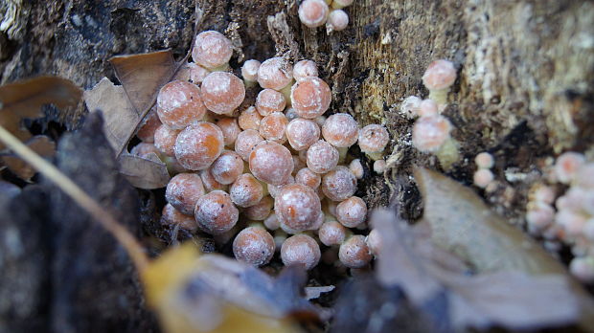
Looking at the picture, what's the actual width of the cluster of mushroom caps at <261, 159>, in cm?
~5.4 centimetres
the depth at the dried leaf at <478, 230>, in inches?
~5.1 inches
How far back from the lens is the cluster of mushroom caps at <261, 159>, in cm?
~15.8 centimetres
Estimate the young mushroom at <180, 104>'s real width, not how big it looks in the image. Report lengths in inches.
~0.5 inches
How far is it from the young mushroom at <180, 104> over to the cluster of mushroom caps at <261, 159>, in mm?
~26 millimetres
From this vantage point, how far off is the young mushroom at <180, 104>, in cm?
~16.0 centimetres
